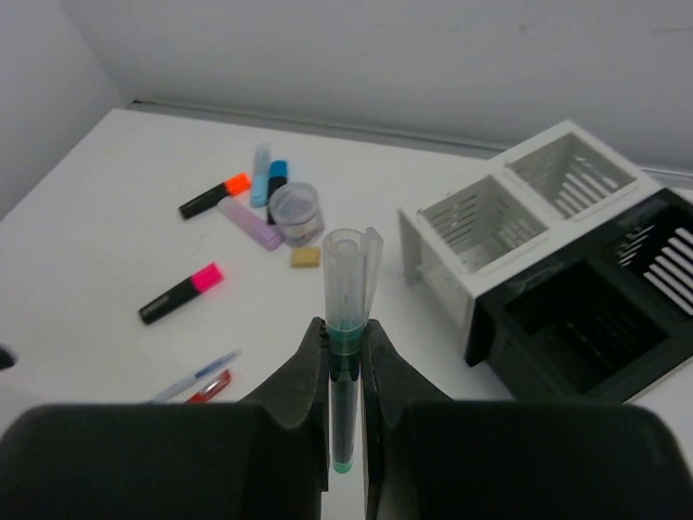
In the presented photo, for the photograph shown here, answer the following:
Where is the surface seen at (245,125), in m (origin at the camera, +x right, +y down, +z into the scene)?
(-0.180, -0.232, 0.715)

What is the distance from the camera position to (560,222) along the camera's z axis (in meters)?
0.335

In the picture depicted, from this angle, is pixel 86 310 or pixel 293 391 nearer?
pixel 293 391

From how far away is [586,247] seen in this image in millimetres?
319

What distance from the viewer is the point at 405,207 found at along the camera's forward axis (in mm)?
367

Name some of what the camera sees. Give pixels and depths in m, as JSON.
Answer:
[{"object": "pink-tipped highlighter", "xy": [181, 293], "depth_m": 0.498}, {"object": "green pen", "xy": [347, 314], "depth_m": 0.114}, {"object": "white box", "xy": [518, 208], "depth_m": 0.357}, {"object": "black box", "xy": [601, 314], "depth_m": 0.325}]

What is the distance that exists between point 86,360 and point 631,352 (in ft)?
1.777

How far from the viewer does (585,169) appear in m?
0.391

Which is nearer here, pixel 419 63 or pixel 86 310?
pixel 86 310

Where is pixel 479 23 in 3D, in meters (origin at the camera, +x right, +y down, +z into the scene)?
(0.151, -0.285, 0.502)

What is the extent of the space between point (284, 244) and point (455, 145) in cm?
28.7

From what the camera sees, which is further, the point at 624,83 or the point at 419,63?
the point at 419,63

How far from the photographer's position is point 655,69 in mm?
468

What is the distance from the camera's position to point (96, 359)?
48.0 centimetres

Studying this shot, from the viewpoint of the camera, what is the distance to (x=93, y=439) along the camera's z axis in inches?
1.28

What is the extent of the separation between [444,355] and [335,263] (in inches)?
13.53

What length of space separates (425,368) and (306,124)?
1.493ft

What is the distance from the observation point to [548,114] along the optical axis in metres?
0.553
